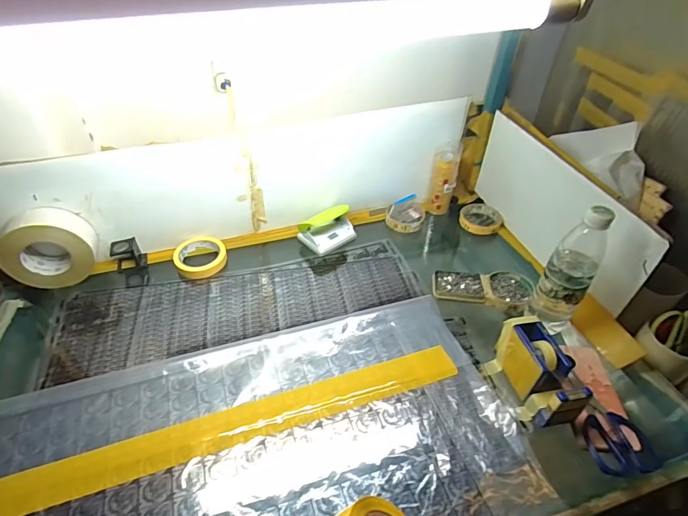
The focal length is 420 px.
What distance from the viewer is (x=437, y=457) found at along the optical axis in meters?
0.539

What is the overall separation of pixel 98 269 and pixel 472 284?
706 mm

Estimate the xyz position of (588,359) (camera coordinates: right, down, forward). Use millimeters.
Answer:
(376, 156, 664)

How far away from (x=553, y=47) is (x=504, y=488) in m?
0.891

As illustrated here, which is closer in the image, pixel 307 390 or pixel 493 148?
pixel 307 390

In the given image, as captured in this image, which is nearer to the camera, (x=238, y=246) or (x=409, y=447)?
(x=409, y=447)

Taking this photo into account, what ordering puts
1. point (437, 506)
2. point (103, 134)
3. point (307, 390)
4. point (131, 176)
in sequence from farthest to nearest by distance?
1. point (103, 134)
2. point (131, 176)
3. point (307, 390)
4. point (437, 506)

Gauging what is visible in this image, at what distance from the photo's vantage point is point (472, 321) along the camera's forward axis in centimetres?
99.4

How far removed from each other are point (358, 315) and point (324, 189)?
332 millimetres

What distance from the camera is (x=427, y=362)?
649 mm

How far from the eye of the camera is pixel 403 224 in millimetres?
899

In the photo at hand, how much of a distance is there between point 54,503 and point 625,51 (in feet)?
3.715

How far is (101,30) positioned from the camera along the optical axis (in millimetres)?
760

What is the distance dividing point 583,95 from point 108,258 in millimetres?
1013

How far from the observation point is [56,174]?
2.186 feet

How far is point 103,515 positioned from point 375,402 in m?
0.362

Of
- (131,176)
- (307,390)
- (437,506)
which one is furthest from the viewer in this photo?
(131,176)

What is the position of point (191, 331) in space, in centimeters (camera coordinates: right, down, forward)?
(-25.4, 12.3, 67.9)

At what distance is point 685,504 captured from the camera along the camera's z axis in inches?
31.24

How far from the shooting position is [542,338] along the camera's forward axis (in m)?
0.595

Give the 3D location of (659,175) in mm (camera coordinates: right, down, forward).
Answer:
(531, -140, 735)

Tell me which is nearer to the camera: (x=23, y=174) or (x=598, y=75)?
(x=23, y=174)

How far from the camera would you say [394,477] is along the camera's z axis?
519 mm
